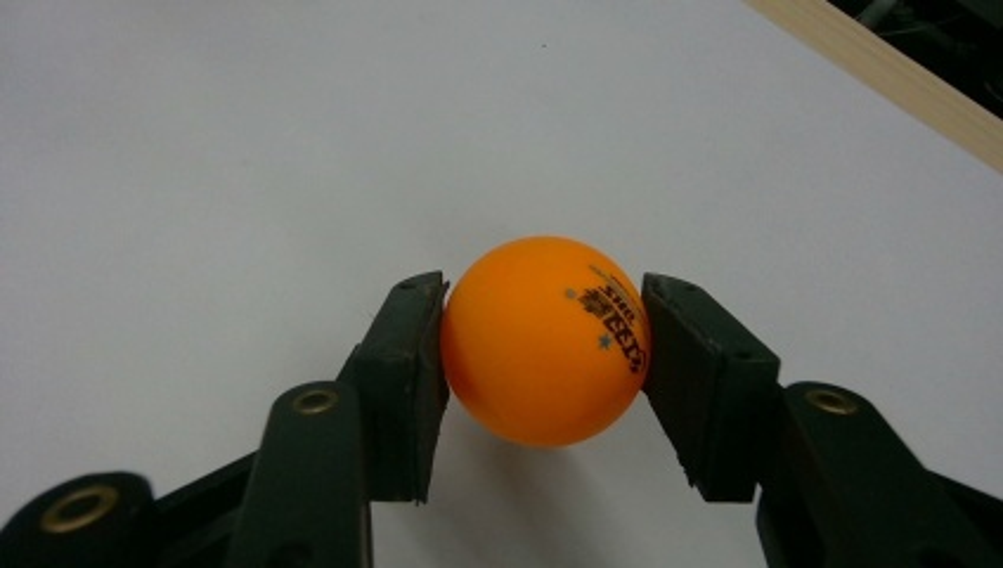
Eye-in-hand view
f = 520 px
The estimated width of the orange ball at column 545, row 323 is 35 mm.
